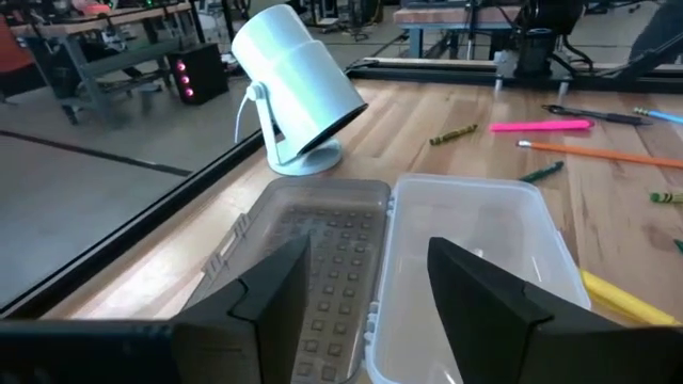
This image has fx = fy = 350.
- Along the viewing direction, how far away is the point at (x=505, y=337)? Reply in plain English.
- Looking through the camera, the point at (x=505, y=337) is about 6.6 cm away.
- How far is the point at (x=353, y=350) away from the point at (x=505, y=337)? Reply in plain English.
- The vector from the point at (x=353, y=350) to the point at (x=505, y=337) has a length of 19.2 cm.
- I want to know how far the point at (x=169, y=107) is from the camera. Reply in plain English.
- The camera sees the point at (x=169, y=107) at a depth of 369.3 cm.
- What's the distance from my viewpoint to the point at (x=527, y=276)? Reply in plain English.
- The range from the camera to the point at (x=527, y=276) is 28.0 cm.
